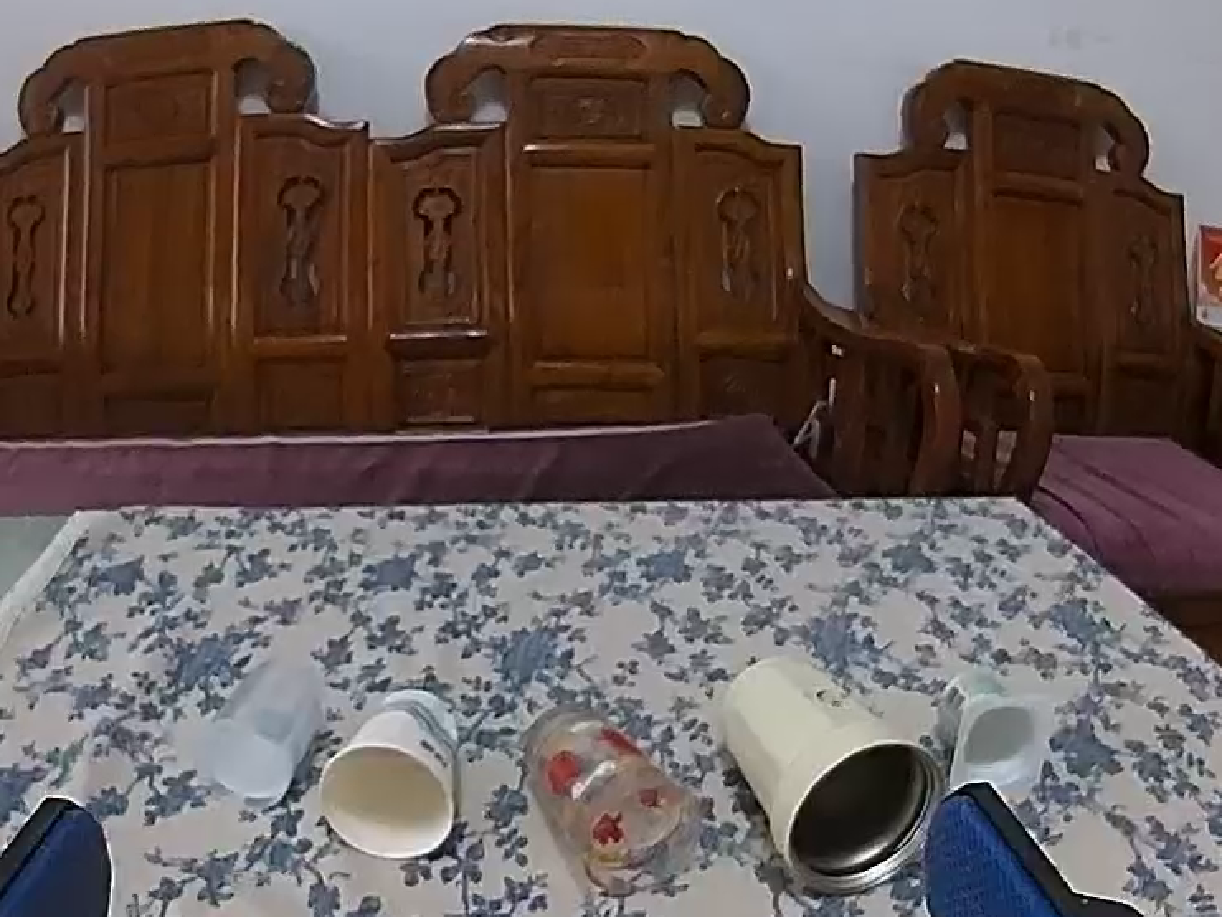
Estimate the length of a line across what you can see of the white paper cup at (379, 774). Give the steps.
True size ~ 7.2 cm
Endpoints: (321, 774), (458, 774)
Size in pixels = 458 - 321 = 137 px
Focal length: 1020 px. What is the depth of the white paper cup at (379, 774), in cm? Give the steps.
Distance from the camera = focal length * true size / size in pixels = 1020 * 7.2 / 137 = 53.6 cm
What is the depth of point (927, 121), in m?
1.574
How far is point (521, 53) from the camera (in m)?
1.525
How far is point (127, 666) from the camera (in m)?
0.686
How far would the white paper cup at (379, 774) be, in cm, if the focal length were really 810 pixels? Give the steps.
Distance from the camera = focal length * true size / size in pixels = 810 * 7.2 / 137 = 42.6 cm
